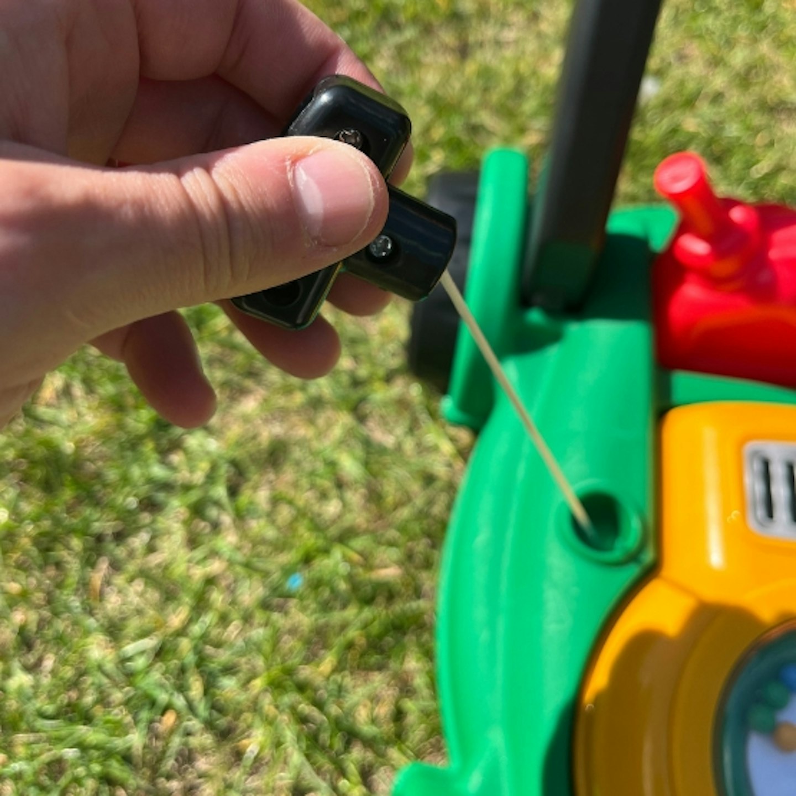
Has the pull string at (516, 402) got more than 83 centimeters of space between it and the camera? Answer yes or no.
No.

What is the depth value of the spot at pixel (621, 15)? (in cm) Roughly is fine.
35 centimeters.

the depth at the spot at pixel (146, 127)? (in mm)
403 millimeters.

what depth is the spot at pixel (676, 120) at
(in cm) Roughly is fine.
57 centimeters.

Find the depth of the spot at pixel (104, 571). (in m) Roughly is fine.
0.48 meters.

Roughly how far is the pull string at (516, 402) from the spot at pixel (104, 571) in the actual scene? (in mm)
176 millimeters.

